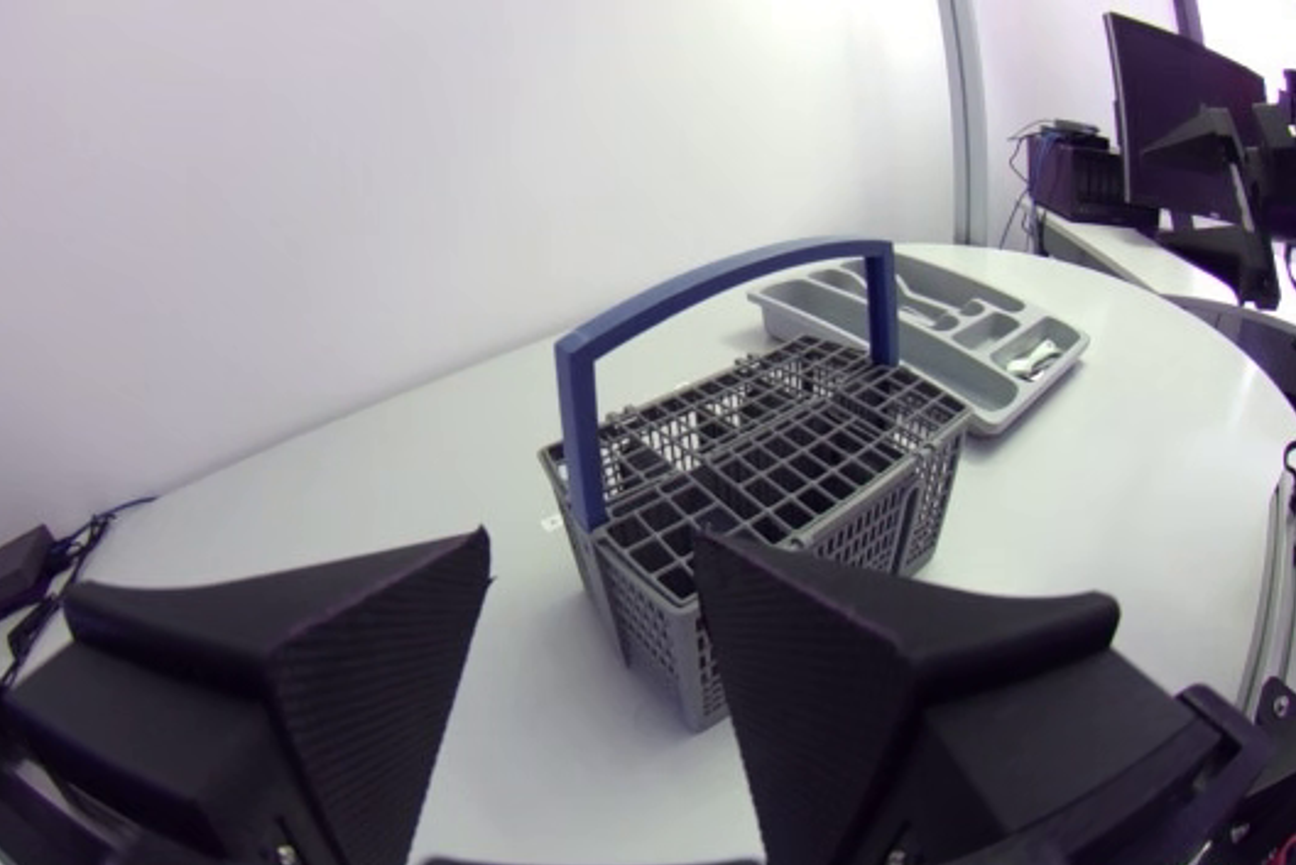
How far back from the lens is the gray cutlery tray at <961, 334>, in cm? 50.1 cm
